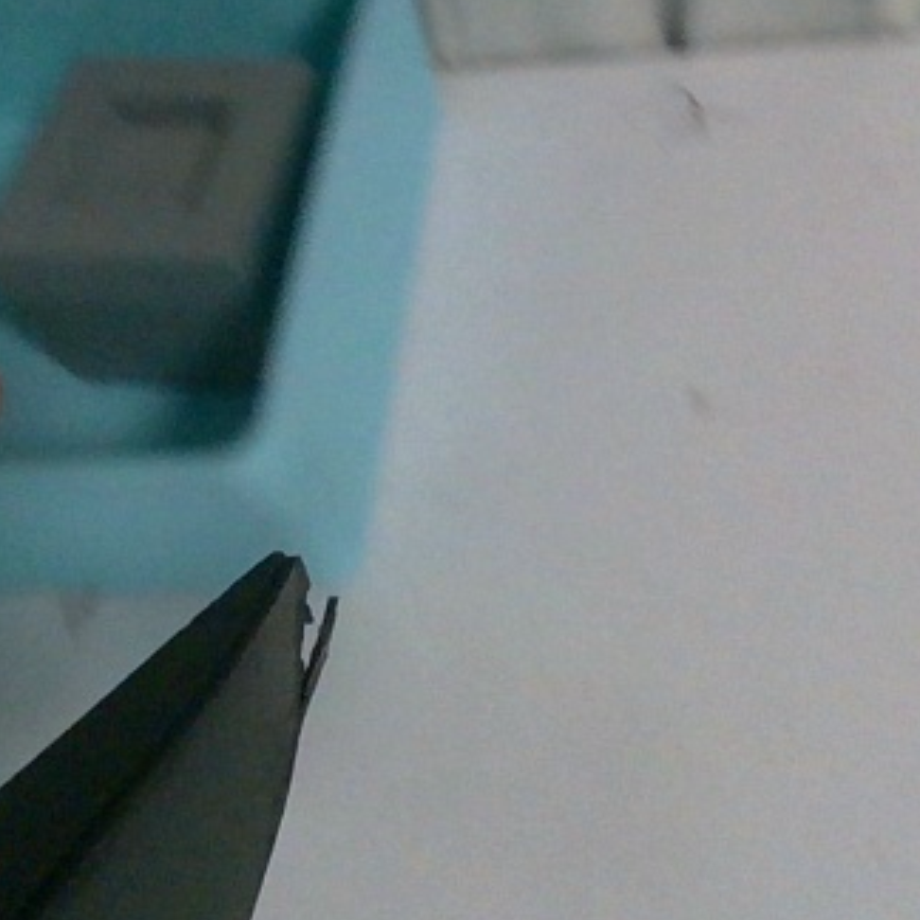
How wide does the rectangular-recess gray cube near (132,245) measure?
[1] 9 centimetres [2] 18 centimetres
1
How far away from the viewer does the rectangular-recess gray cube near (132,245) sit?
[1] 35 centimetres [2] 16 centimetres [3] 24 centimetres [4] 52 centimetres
1
